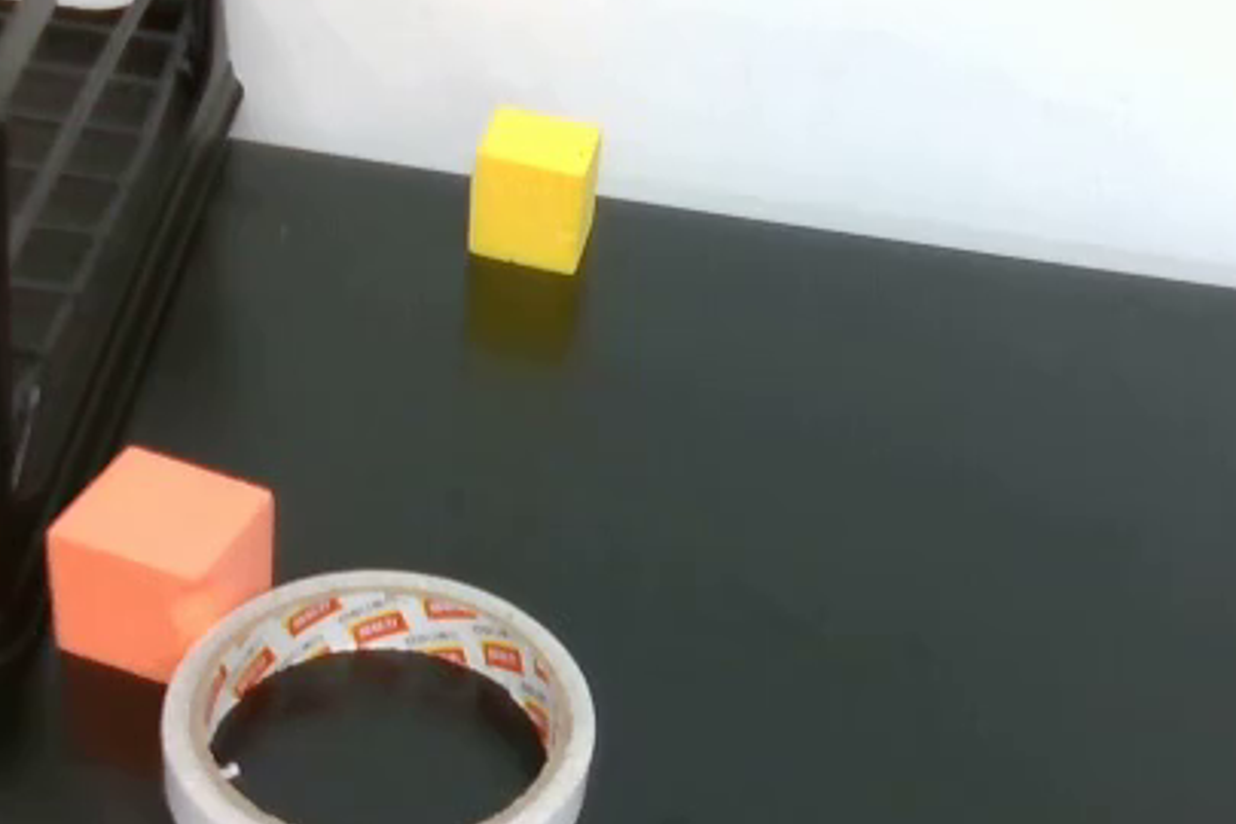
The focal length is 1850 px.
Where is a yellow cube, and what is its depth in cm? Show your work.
Location: (535, 187)
Endpoints: (518, 268), (548, 118)
Size in pixels = √((548 − 518)² + (268 − 118)²) = 153 px
Real size ≈ 4.9 cm
Distance = focal length × real size / size in pixels = 1850 × 4.9 / 153 = 59.2 cm
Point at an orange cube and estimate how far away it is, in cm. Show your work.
Location: (163, 556)
Endpoints: (121, 670), (191, 461)
Size in pixels = √((191 − 121)² + (670 − 461)²) = 220 px
Real size ≈ 5.1 cm
Distance = focal length × real size / size in pixels = 1850 × 5.1 / 220 = 42.9 cm
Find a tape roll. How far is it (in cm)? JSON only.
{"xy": [376, 746], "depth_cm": 43.3}
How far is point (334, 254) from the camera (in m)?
0.573
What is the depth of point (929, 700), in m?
0.481
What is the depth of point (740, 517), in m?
0.521
